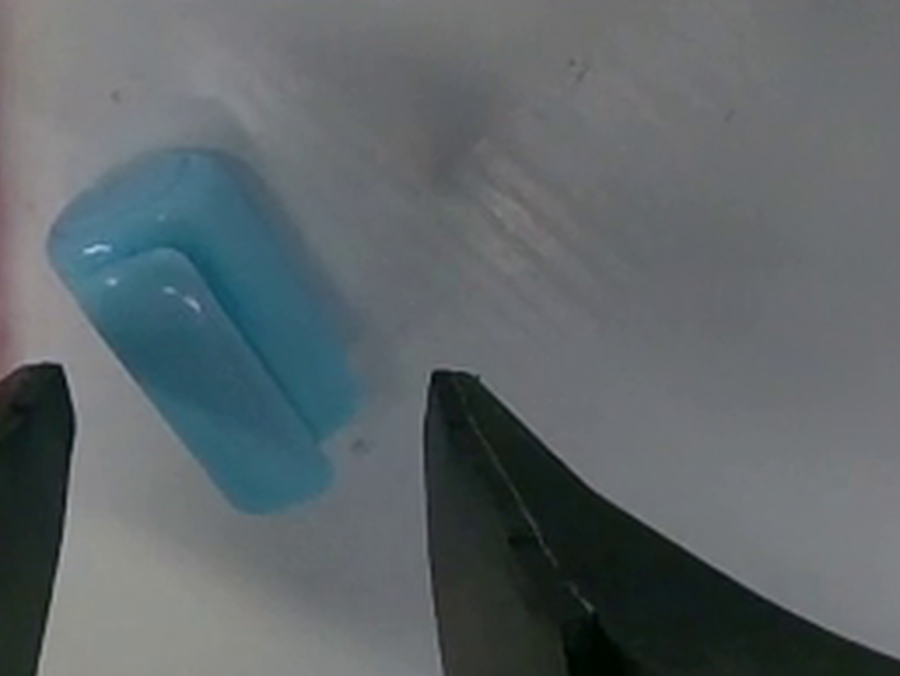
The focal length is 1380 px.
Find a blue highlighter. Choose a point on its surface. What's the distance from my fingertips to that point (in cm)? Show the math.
Where the fingertips would meet: pixel (239, 402), depth ≈ 14.9 cm
Blue highlighter: pixel (173, 250), depth ≈ 15.6 cm
Ahead = object depth - fingertip depth = 15.6 - 14.9 = 0.7 cm
Right of the fingertips ≈ -0.8 cm
Down from the fingertips ≈ -1.6 cm
Distance = √(ahead² + right² + down²) = √(0.7² + (-0.8)² + (-1.6)²) = 1.9 cm
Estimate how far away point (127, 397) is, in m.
0.185
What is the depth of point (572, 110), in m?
0.155
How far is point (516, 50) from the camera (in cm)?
15.1
